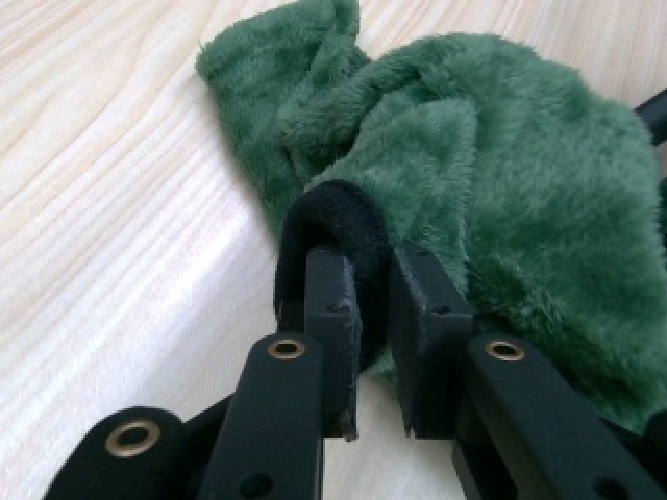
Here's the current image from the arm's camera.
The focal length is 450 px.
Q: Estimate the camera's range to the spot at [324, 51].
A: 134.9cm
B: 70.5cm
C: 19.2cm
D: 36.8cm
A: C
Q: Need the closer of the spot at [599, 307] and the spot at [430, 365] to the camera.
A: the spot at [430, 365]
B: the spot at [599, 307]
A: A
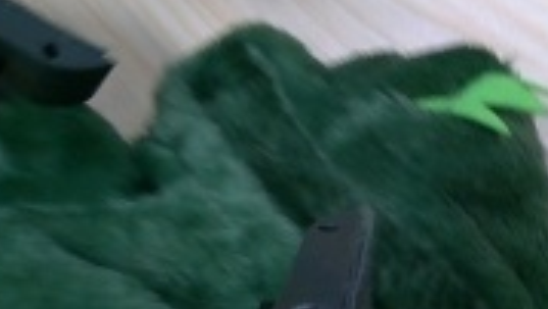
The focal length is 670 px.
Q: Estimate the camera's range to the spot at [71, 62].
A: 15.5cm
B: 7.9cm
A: A
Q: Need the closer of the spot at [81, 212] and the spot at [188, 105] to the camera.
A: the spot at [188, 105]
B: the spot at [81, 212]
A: B
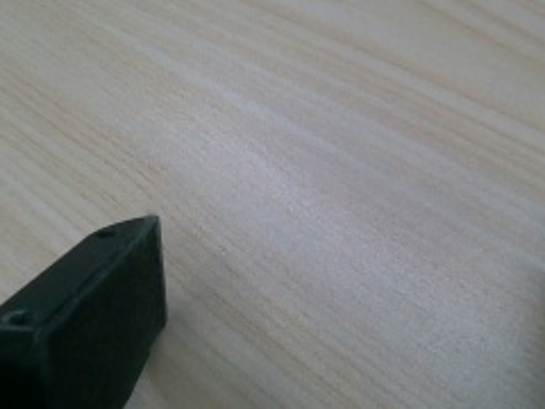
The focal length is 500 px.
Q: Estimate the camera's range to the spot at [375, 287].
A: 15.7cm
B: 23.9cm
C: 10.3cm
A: C
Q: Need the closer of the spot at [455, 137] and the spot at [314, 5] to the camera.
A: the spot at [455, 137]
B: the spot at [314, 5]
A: A
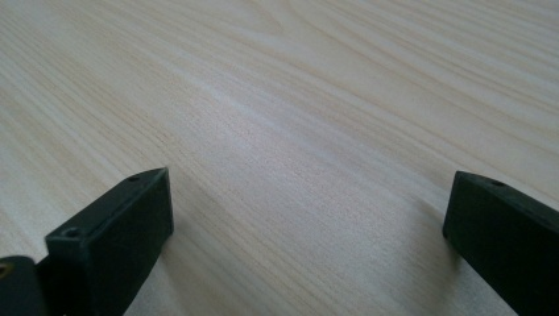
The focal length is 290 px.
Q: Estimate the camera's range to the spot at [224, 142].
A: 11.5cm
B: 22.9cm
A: A
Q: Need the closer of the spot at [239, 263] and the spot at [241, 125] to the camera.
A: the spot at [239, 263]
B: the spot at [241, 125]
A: A
